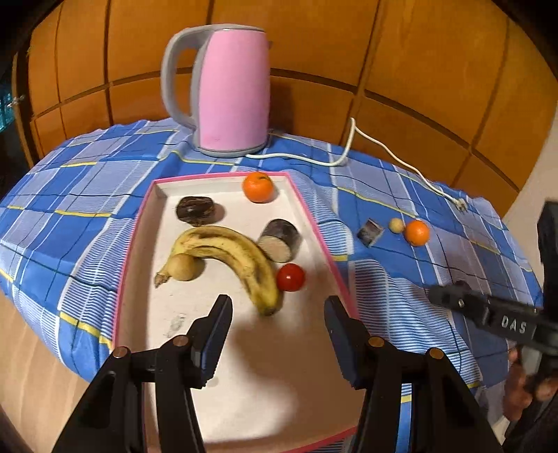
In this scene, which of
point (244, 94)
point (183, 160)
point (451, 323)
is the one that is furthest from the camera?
point (183, 160)

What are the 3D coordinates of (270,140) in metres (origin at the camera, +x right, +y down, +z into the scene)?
(-0.014, -0.215, 0.413)

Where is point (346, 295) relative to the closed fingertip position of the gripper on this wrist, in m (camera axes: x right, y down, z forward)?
(0.060, 0.010, 0.043)

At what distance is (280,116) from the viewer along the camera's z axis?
0.461 metres

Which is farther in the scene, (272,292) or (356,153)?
(356,153)

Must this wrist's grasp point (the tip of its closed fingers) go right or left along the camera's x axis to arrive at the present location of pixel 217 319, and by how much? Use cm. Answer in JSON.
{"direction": "left", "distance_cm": 2.8}

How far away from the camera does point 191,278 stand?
0.190 meters

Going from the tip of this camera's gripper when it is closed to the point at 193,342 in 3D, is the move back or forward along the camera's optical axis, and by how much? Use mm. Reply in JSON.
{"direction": "back", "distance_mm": 56}

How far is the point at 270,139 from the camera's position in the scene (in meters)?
0.415

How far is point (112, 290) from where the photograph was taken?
0.480 ft

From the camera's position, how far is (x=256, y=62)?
245 mm

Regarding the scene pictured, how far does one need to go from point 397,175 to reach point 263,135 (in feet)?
1.026

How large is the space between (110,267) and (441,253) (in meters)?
0.468

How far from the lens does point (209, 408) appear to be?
4.62 inches

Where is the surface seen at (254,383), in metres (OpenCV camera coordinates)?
(-0.018, 0.106, 0.137)

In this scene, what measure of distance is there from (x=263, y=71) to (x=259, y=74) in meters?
0.012

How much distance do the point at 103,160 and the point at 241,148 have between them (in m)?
0.315

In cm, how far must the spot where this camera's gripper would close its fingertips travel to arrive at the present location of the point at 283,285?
5.3

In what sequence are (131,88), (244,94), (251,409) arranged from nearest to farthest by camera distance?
(251,409) < (244,94) < (131,88)

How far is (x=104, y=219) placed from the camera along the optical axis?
0.226m

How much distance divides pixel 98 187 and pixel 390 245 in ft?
1.600

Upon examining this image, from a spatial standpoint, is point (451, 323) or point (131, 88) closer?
point (451, 323)

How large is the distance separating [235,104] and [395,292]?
34.3 centimetres

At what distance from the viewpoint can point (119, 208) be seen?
24.3 cm

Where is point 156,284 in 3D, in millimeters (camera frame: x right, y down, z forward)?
(-114, 39, 176)

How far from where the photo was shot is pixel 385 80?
0.343m

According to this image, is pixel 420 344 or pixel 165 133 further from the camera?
pixel 165 133
